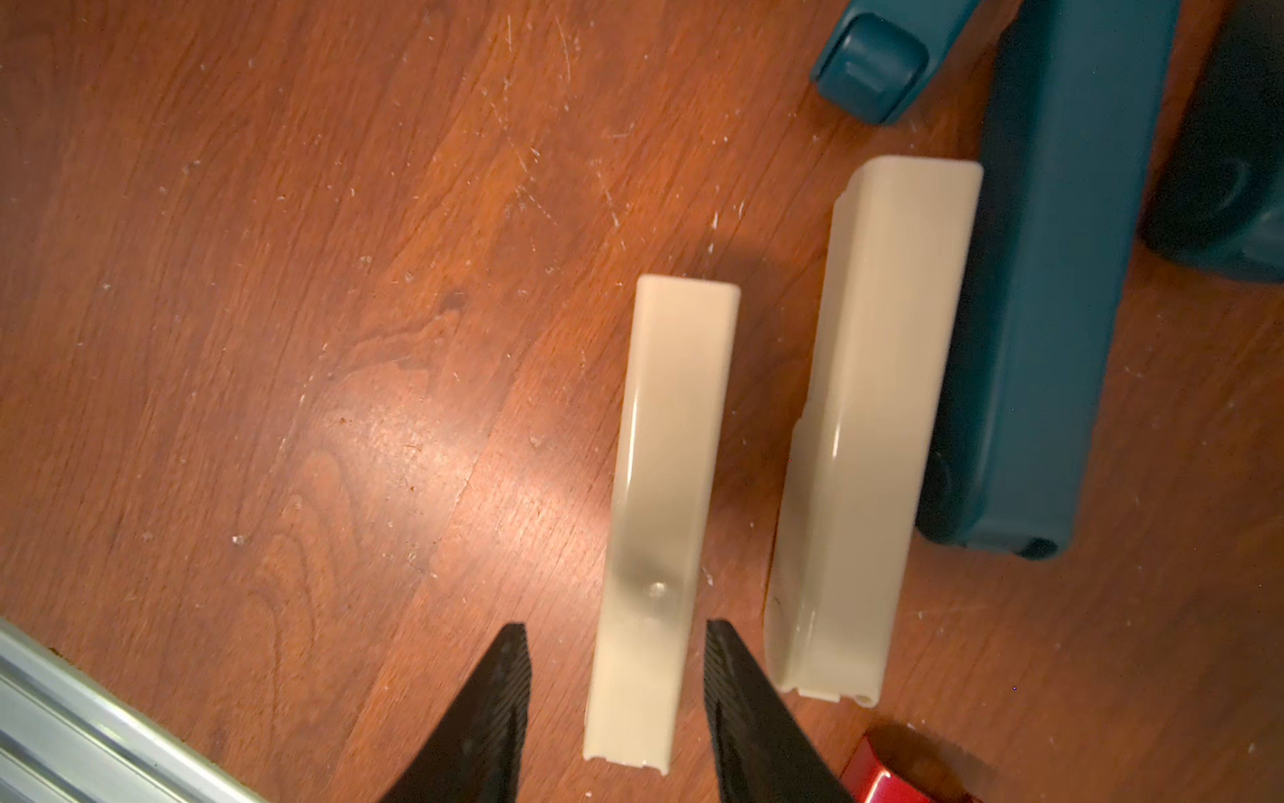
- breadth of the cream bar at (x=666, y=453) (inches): 1.0
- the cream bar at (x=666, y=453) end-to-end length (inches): 5.1
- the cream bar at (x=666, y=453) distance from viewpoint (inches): 4.6
